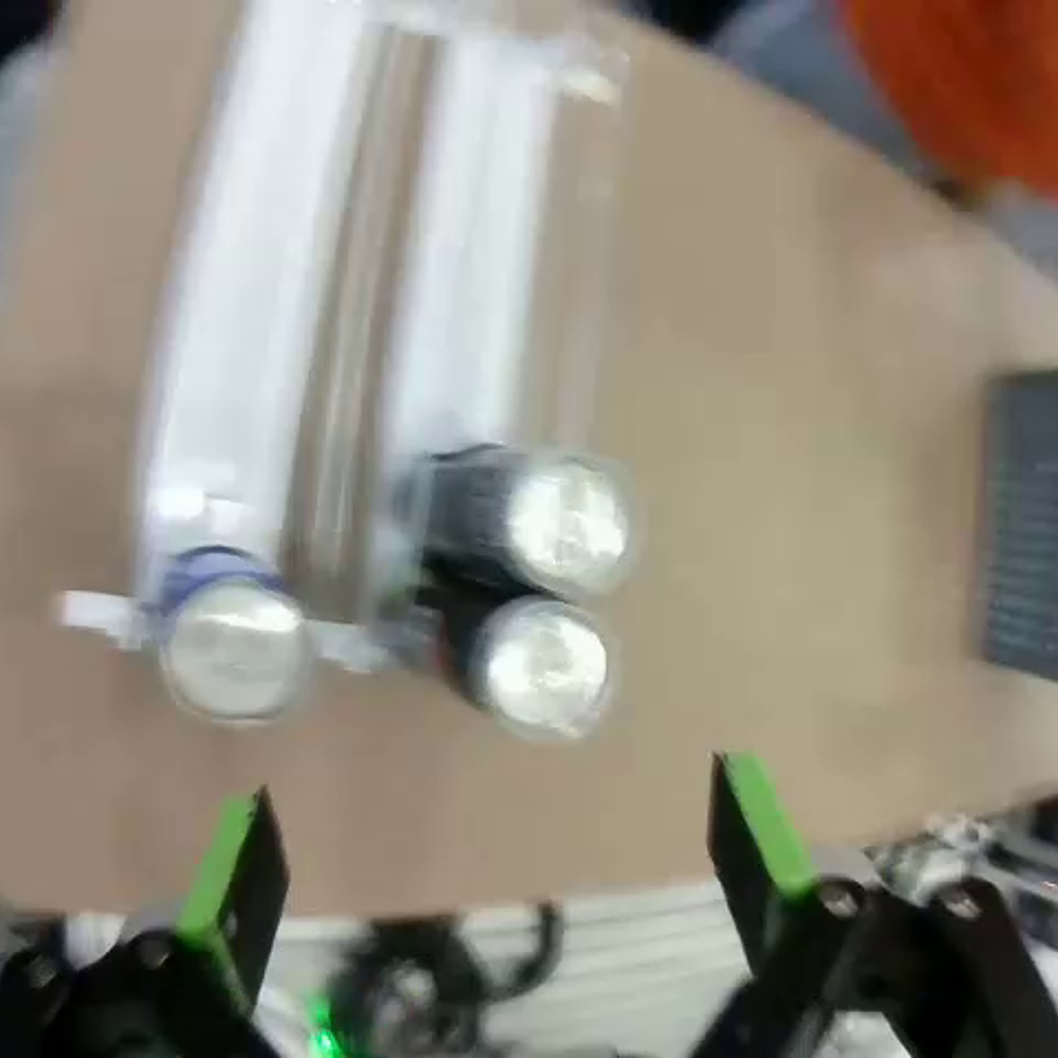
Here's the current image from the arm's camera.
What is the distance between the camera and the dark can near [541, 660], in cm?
30.0 centimetres.

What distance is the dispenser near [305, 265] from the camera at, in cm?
38.3 centimetres.

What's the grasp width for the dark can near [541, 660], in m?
0.049 metres.

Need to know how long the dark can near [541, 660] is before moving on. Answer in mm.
75 millimetres.

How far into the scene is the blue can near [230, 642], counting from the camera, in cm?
25.5 centimetres.

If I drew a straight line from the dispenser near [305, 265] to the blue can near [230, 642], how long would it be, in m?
0.221 metres.

